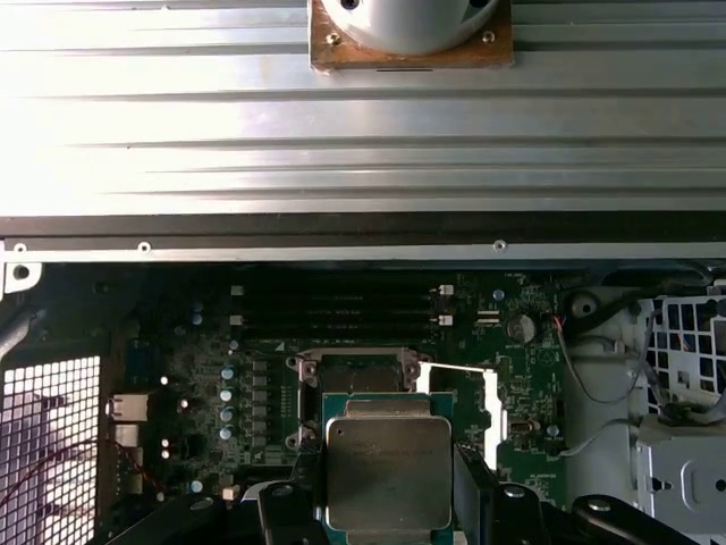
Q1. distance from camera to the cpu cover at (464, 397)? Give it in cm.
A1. 31.2cm

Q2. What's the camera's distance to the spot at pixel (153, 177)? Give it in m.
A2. 0.353m

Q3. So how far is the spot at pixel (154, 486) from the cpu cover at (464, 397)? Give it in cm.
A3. 21.9cm

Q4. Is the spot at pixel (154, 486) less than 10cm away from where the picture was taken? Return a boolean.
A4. false

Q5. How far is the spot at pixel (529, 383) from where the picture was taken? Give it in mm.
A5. 312mm

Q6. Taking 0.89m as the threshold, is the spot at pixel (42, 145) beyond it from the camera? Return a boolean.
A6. false

